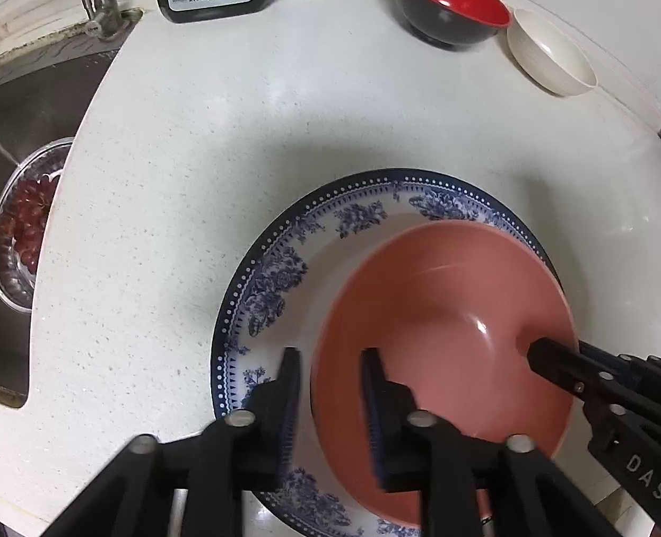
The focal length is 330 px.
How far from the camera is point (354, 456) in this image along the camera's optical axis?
4.40 inches

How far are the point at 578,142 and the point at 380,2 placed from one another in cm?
26.4

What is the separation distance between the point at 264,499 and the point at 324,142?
208mm

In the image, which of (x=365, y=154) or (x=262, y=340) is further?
(x=365, y=154)

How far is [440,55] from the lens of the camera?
0.823 feet

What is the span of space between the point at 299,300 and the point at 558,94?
39.2cm

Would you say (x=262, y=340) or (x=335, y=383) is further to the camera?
(x=262, y=340)

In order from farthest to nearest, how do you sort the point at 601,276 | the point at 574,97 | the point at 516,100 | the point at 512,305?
the point at 574,97
the point at 516,100
the point at 601,276
the point at 512,305

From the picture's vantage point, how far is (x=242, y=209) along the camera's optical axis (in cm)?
18.2

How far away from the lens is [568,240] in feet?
0.732

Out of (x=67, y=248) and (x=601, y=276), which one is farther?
(x=601, y=276)

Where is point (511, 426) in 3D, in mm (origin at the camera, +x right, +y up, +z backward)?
(92, -80, -133)

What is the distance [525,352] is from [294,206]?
0.141m

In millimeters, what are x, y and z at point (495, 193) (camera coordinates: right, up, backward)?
(123, 57, -217)

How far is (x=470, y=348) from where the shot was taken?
0.511 ft

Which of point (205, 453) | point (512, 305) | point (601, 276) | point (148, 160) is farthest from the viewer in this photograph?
point (601, 276)

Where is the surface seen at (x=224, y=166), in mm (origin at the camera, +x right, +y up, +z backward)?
(-65, 63, -187)

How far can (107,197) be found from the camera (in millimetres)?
170

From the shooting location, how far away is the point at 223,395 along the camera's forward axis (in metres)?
0.134

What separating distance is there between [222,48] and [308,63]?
0.244 feet

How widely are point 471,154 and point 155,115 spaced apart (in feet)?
0.771

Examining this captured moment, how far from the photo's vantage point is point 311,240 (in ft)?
0.527

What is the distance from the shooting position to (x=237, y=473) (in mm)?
62
